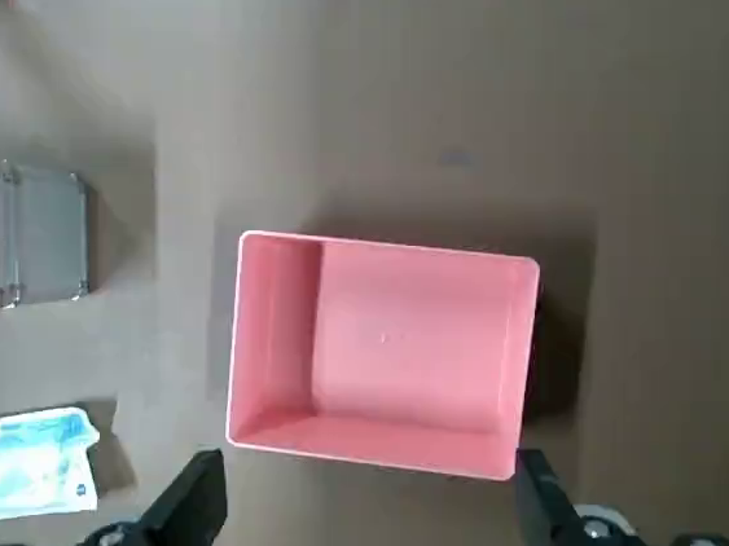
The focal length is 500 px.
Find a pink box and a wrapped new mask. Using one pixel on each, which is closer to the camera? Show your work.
Pink box: pixel (374, 441), depth ≈ 58.0 cm
Wrapped new mask: pixel (31, 465), depth ≈ 66.1 cm
Compare the depths: 58.0 < 66.1
Answer: pink box
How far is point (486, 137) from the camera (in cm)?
60.9
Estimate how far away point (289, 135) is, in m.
0.63
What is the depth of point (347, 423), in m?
0.63
